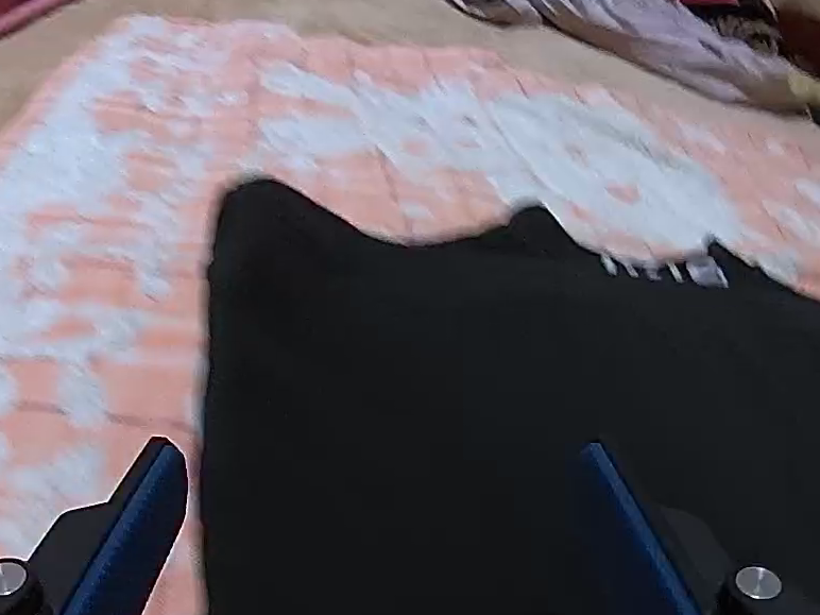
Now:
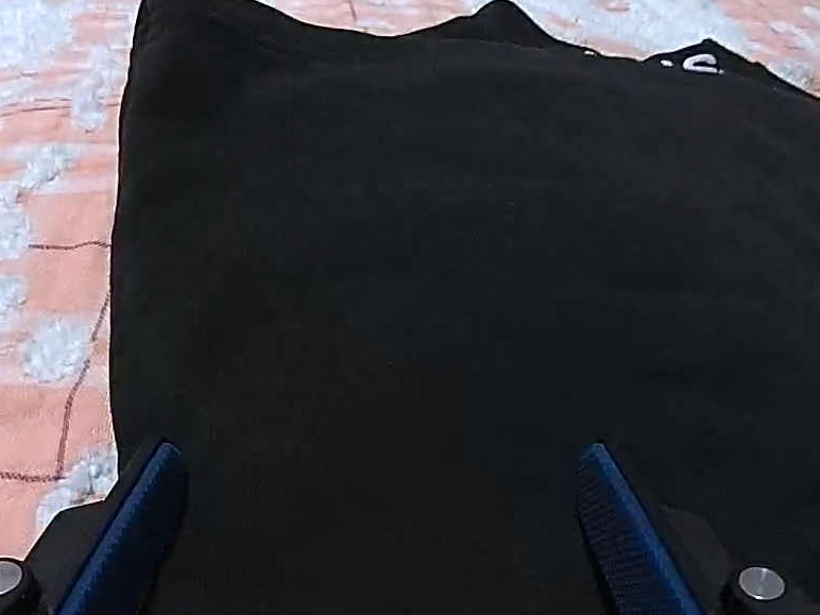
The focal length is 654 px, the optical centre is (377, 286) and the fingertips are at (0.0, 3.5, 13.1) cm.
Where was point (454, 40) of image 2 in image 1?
[492, 253]
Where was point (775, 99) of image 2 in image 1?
[768, 307]
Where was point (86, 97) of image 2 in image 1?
[148, 259]
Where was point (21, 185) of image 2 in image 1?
[92, 348]
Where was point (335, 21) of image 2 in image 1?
[379, 206]
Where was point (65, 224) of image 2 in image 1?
[140, 399]
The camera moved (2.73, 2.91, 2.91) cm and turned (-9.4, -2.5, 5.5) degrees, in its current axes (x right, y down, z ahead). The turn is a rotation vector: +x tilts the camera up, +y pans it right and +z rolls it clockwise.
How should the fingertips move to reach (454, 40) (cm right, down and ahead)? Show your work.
Match in image 1: (492, 253)
Lens distortion: too large to triangulate
Depth ~ 22.7 cm
Right of the camera ~ 2.8 cm
Down from the camera ~ -9.0 cm
Offset = (right, down, depth) - fingertips = (2.8, -9.0, 22.7) - (0.0, 3.5, 13.1) = (2.8, -12.5, 9.6) cm
Between the fingers? no
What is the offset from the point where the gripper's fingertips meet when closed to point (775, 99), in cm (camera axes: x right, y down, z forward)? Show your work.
Match in image 1: (768, 307)
Lens distortion: too large to triangulate
Depth ~ 23.6 cm
Right of the camera ~ 17.2 cm
Down from the camera ~ -8.1 cm
Offset = (right, down, depth) - fingertips = (17.2, -8.1, 23.6) - (0.0, 3.5, 13.1) = (17.2, -11.6, 10.5) cm
Between the fingers? no
